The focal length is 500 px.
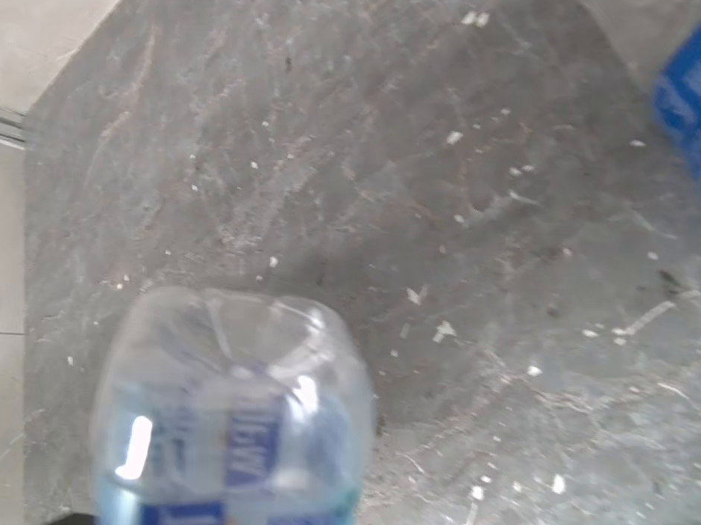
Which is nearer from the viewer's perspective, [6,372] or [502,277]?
[502,277]

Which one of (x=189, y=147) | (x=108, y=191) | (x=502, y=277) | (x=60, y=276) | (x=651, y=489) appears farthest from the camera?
(x=60, y=276)

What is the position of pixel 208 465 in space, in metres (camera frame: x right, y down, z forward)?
(-0.027, 0.036, 0.090)

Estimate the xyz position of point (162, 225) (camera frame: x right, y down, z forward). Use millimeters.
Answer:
(-163, -28, 429)

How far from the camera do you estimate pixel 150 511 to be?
8.8 centimetres

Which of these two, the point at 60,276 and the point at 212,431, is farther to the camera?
the point at 60,276

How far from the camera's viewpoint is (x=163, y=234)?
42.7 cm

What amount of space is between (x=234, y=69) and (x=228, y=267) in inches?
5.43

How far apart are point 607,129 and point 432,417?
14.0 cm

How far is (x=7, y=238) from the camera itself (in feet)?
2.325

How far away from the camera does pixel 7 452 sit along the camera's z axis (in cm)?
64.2

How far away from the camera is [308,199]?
0.321 meters

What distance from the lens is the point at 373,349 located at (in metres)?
0.275

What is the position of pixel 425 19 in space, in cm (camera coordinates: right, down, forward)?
(3.8, -11.7, 28.3)

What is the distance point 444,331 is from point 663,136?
11.4cm

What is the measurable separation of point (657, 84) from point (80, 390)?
20.94 inches

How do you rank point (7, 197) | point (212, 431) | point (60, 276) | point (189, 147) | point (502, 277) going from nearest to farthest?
point (212, 431), point (502, 277), point (189, 147), point (60, 276), point (7, 197)

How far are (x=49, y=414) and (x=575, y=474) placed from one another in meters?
0.565

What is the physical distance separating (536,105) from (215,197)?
0.237 metres

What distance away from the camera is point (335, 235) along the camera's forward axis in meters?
0.304

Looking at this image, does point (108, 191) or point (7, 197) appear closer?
point (108, 191)

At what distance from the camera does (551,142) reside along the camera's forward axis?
0.232 metres

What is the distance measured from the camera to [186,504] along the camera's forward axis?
0.293ft
